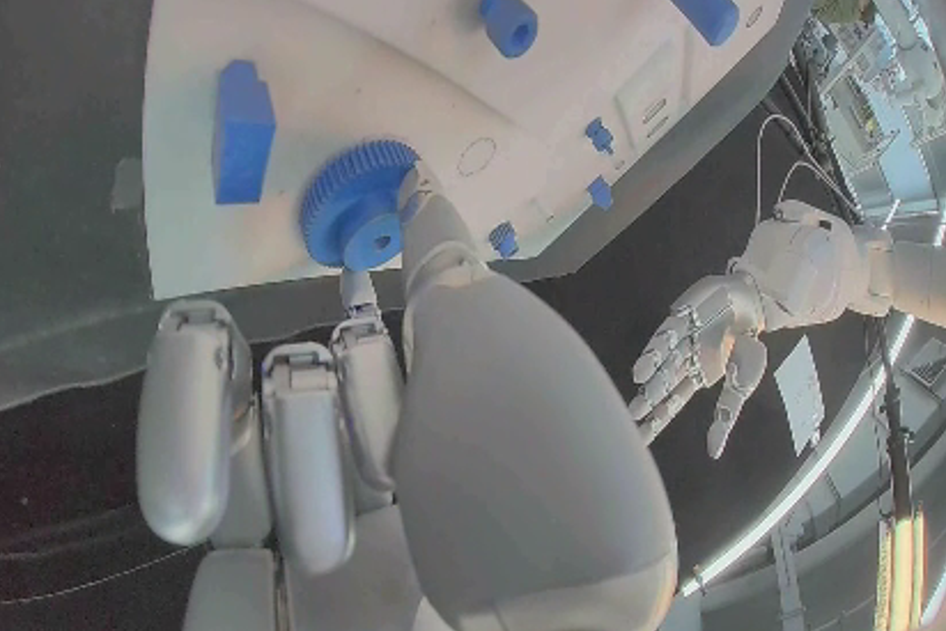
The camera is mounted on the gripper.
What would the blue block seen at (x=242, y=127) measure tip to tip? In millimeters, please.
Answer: About 32 mm.
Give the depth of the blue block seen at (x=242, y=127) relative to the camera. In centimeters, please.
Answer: Approximately 5.6 cm.
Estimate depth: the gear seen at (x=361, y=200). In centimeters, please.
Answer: The camera is 11.9 cm from the gear seen at (x=361, y=200).
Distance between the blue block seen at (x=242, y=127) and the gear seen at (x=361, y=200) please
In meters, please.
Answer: Roughly 0.064 m in a straight line.
